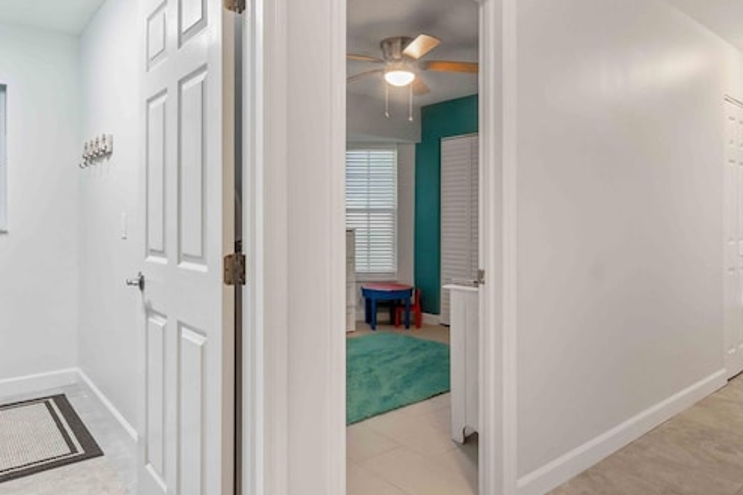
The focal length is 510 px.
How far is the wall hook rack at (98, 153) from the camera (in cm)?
313.5
